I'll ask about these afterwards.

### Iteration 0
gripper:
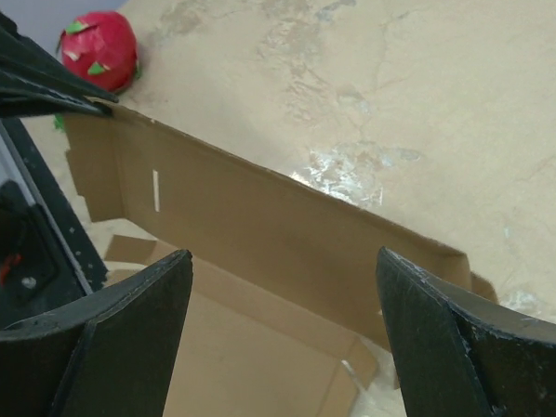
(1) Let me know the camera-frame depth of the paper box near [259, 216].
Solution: about 25.2 centimetres

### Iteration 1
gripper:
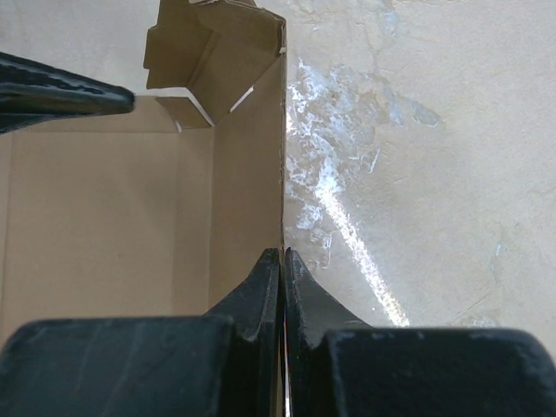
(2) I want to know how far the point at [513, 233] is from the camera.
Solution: about 26.9 centimetres

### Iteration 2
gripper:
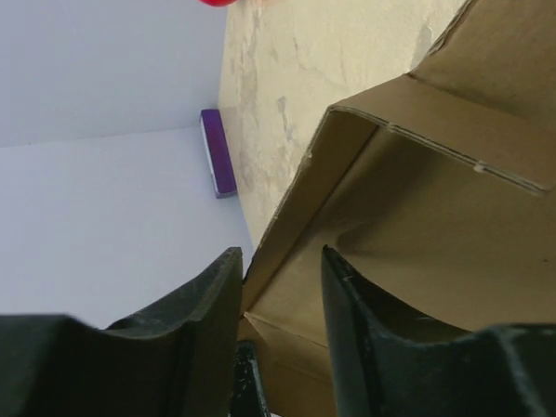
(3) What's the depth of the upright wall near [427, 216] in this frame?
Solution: about 13.9 centimetres

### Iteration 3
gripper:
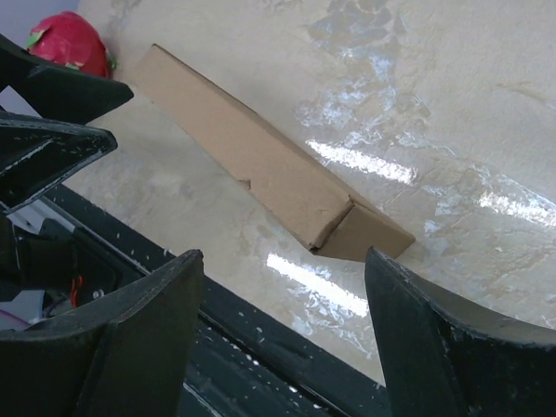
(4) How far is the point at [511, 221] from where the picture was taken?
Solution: about 24.0 centimetres
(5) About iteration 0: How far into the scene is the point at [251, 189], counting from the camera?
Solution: about 23.6 centimetres
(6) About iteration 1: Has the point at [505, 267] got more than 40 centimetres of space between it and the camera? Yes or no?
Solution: no
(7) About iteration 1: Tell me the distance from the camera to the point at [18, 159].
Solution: about 27.9 centimetres
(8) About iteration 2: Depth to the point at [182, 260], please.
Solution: about 73.8 centimetres
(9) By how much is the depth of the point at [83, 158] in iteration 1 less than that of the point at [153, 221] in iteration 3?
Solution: 15.2 centimetres
